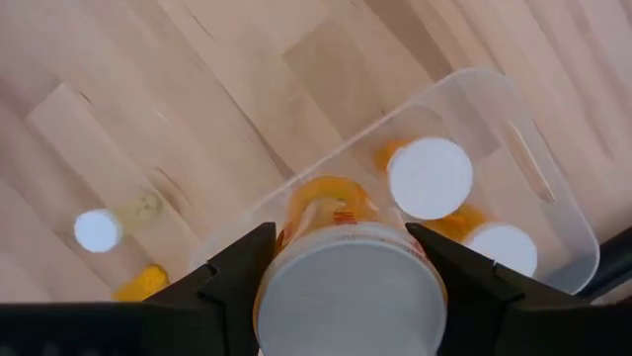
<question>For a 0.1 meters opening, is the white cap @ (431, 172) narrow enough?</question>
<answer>yes</answer>
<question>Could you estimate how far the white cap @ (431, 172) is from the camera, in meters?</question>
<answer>0.173 meters</answer>
